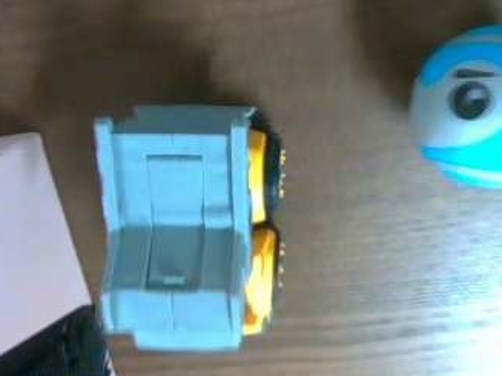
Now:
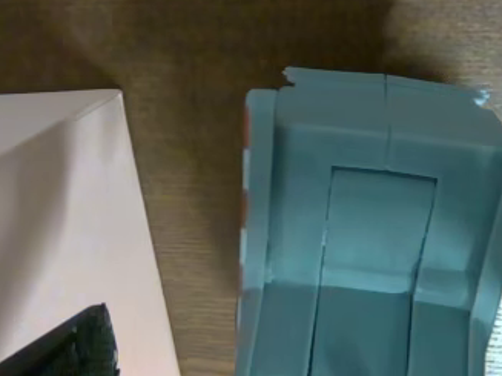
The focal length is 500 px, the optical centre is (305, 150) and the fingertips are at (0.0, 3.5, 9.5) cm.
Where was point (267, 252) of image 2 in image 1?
[118, 209]
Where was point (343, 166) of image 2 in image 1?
[152, 154]
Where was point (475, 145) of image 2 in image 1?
[215, 135]
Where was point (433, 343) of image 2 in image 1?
[215, 248]
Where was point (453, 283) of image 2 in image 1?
[223, 214]
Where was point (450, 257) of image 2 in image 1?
[218, 199]
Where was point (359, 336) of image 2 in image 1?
[176, 250]
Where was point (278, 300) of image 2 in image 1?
[129, 236]
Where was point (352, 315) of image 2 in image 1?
[171, 239]
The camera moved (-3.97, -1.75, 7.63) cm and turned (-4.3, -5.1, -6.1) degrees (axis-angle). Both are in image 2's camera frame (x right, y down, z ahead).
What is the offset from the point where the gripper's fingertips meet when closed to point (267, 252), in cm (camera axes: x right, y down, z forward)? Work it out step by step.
Match in image 1: (118, 209)
Lens distortion: small
With the camera's turn undone = (118, 209) rotated by (4.3, 5.1, 6.1) degrees = (165, 153)
Disparity in x = 165 - 267 = -102 px
Pixels from centre = 165 - 305 = -140 px
Depth = (focal length * move right - pixels from centre * move ahead) / disparity = (500 * (-3.97) - (-140) * 7.63) / (-102) = (-1985 - (-1068.2)) / (-102) = -916.8 / (-102) = 9.0 cm
Right of the camera = (x - centre x) * depth / focal length = (267 - 305) * 9.0 / 500 = -0.7 cm
Down from the camera = (y - centre y) * depth / focal length = (252 - 150) * 9.0 / 500 = 1.8 cm
From the fingertips = (right, down, depth) - fingertips = (-0.7, 1.8, 9.0) - (0.0, 3.5, 9.5) = (-0.7, -1.7, -0.5) cm
Would the fingertips close on that exact spot? maybe
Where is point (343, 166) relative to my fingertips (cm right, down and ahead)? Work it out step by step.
Match in image 1: (152, 154)
Lens distortion: small
With the camera's turn undone = (152, 154) rotated by (4.3, 5.1, 6.1) degrees = (201, 103)
Disparity in x = 201 - 343 = -142 px
Pixels from centre = 201 - 305 = -104 px
Depth = (focal length * move right - pixels from centre * move ahead) / disparity = (500 * (-3.97) - (-104) * 7.63) / (-142) = (-1985 - (-793.52)) / (-142) = -1191.48 / (-142) = 8.4 cm
Right of the camera = (x - centre x) * depth / focal length = (343 - 305) * 8.4 / 500 = 0.6 cm
Down from the camera = (y - centre y) * depth / focal length = (166 - 150) * 8.4 / 500 = 0.3 cm
From the fingertips = (right, down, depth) - fingertips = (0.6, 0.3, 8.4) - (0.0, 3.5, 9.5) = (0.6, -3.2, -1.1) cm
Would the fingertips close on that exact spot? no
